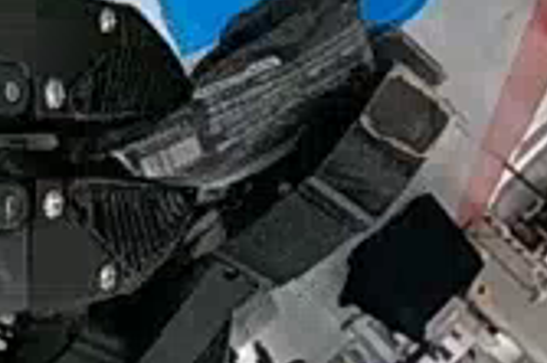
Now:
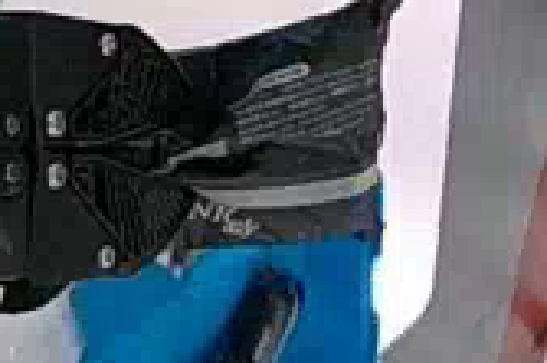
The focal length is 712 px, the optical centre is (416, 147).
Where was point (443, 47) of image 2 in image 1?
out of view
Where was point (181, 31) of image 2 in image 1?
out of view
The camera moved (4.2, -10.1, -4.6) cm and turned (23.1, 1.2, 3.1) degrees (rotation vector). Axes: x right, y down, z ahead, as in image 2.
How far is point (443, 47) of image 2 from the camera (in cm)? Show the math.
Same point in image 1: out of view, so can't triangulate
Depth by eye ≈ 64.3 cm
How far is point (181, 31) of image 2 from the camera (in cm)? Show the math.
Same point in image 1: out of view, so can't triangulate
Depth by eye ≈ 41.4 cm
